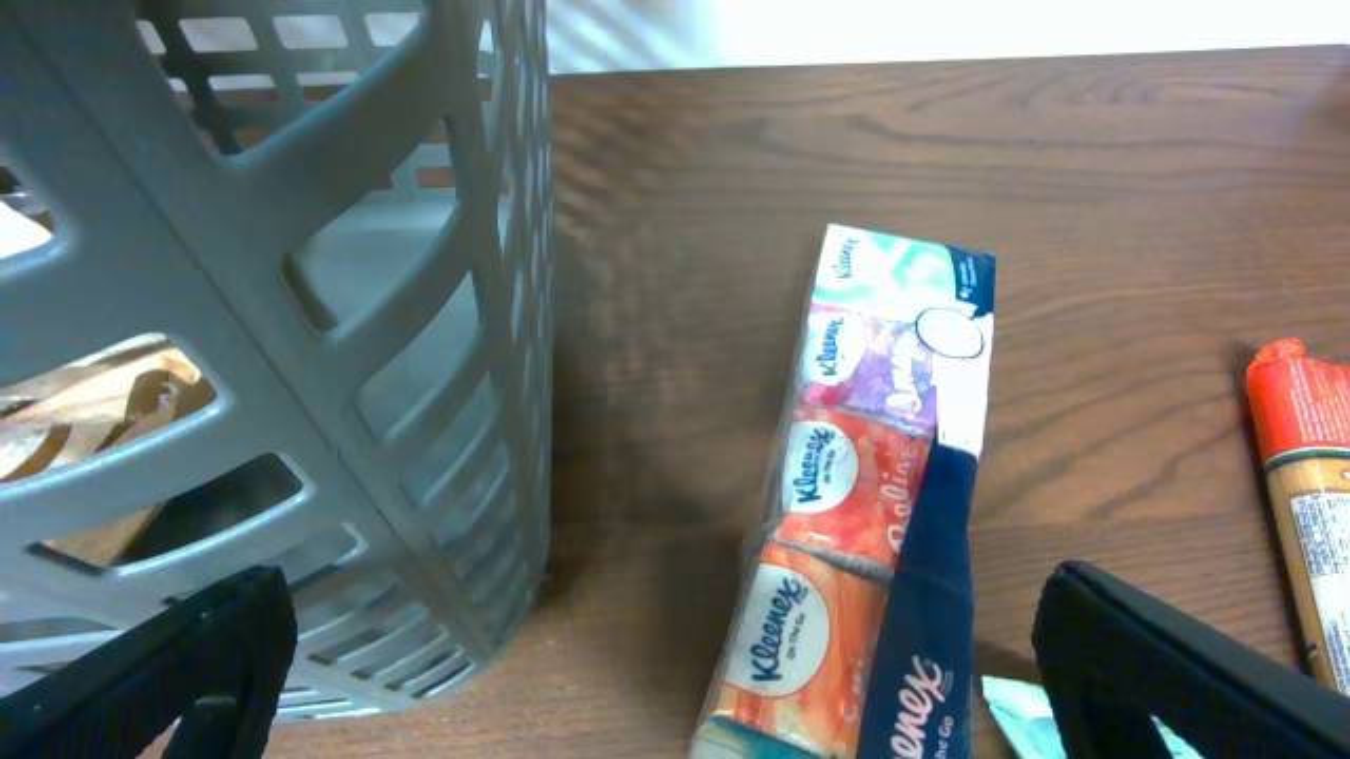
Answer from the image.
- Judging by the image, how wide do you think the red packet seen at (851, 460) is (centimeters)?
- I'd estimate 4.2 centimeters.
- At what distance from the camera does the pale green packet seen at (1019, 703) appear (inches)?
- Its depth is about 8.3 inches.
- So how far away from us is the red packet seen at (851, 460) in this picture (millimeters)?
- Roughly 224 millimeters.
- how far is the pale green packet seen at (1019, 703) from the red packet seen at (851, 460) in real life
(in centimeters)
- Approximately 9.1 centimeters.
